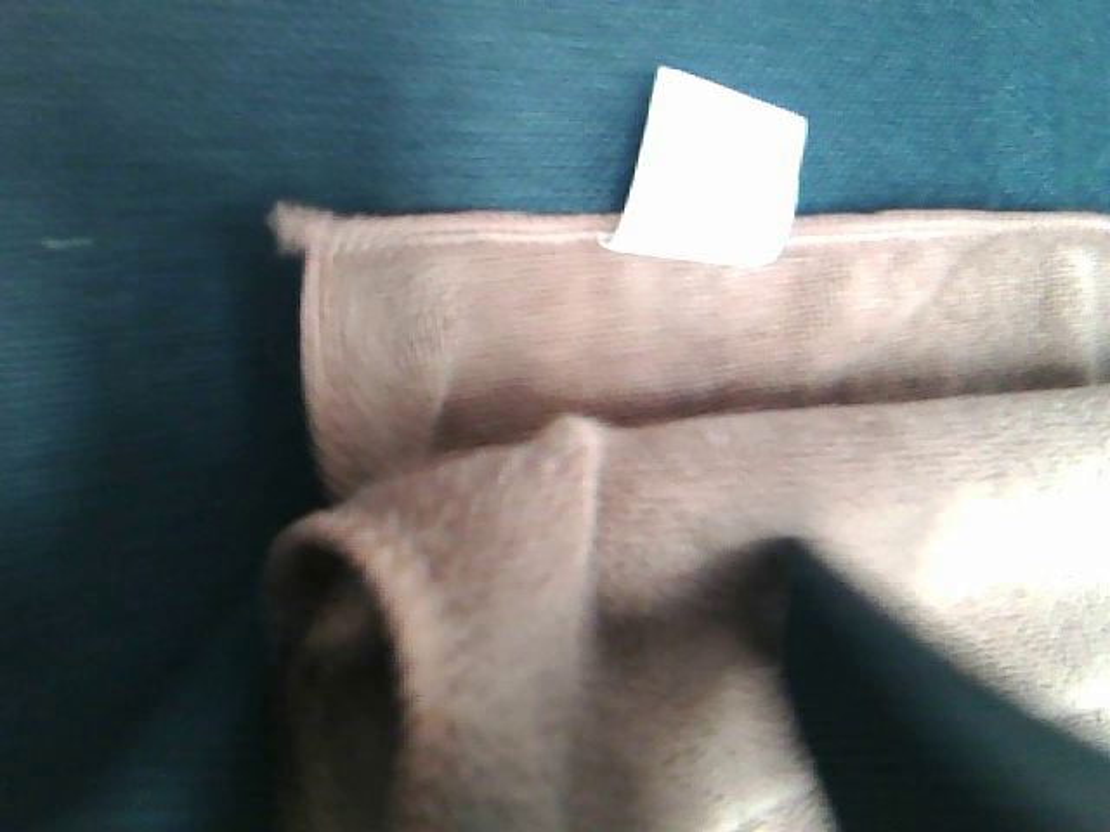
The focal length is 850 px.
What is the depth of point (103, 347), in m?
0.109
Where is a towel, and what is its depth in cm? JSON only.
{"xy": [696, 451], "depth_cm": 11.0}
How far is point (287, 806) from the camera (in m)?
0.091
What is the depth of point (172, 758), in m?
0.068
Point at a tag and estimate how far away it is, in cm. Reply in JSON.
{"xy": [710, 165], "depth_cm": 14.7}
